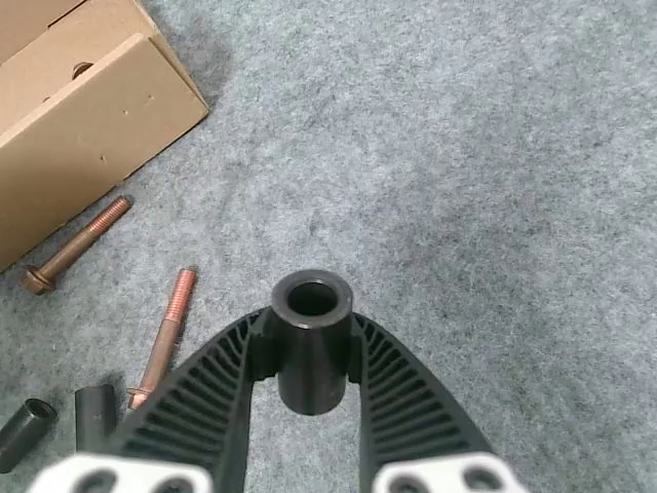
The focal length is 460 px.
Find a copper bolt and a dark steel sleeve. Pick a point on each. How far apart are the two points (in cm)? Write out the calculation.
Copper bolt: pixel (37, 279), depth ≈ 26.9 cm
Dark steel sleeve: pixel (28, 425), depth ≈ 23.6 cm
Difference in the image plane ≈ 7.4 cm
Depth difference = 26.9 - 23.6 = 3.3 cm
Total distance = √(difference in the image plane² + depth difference²) = √(7.4² + 3.3²) = 8.1 cm
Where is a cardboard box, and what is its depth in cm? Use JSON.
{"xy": [74, 136], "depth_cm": 25.4}
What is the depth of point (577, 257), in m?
0.212
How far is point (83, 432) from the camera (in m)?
0.226
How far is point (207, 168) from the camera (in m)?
0.284
